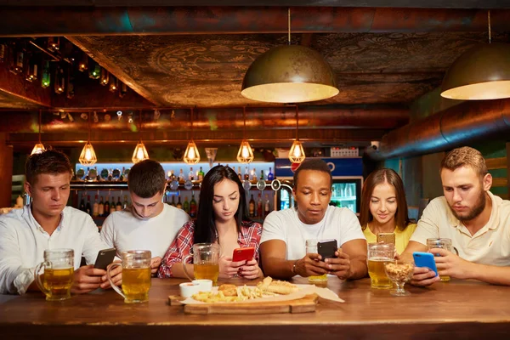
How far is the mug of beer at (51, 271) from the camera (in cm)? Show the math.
Edge pixels: (54, 249), (54, 300)
Actual span ≈ 22.0 cm
Span in pixels = 300 − 249 = 51 px
Focal length ≈ 460 px
Distance = focal length × actual span ÷ span in pixels = 460 × 22.0 ÷ 51 = 198.4 cm
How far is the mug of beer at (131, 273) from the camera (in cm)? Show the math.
Edge pixels: (129, 250), (129, 303)
Actual span ≈ 22.1 cm
Span in pixels = 303 − 250 = 53 px
Distance = focal length × actual span ÷ span in pixels = 460 × 22.1 ÷ 53 = 191.8 cm
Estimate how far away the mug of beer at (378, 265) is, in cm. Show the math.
Edge pixels: (381, 243), (379, 288)
Actual span ≈ 21.6 cm
Span in pixels = √((381 − 379)² + (288 − 243)²) = 45 px
Distance = focal length × actual span ÷ span in pixels = 460 × 21.6 ÷ 45 = 220.8 cm
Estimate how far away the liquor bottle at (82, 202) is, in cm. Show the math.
Edge pixels: (82, 194), (82, 210)
Actual span ≈ 34.2 cm
Span in pixels = 210 − 194 = 16 px
Distance = focal length × actual span ÷ span in pixels = 460 × 34.2 ÷ 16 = 983.3 cm
